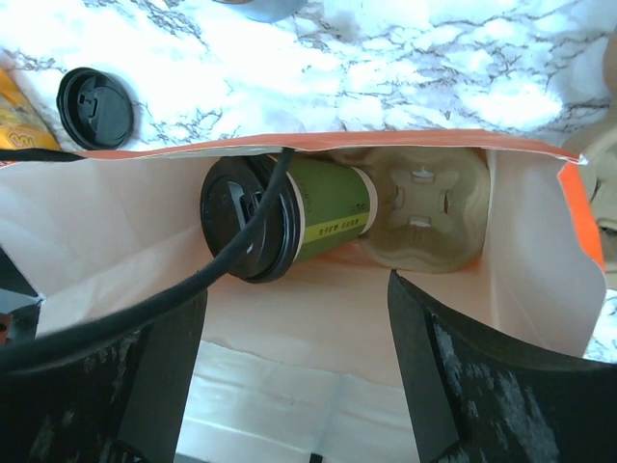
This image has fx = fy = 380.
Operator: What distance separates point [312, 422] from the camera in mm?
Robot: Its depth is about 153mm.
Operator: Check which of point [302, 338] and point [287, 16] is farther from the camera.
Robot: Point [287, 16] is further away.
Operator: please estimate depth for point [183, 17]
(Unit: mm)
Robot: Its depth is about 375mm.
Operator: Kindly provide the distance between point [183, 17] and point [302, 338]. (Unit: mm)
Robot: Somewhere around 344mm.
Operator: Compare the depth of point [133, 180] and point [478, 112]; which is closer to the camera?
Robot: Point [133, 180], by the look of it.
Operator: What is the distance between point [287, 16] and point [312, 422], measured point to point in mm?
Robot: roughly 333mm
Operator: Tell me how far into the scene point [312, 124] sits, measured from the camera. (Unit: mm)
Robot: Somewhere near 365mm.
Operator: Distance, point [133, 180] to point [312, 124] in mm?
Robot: Straight line: 196mm.
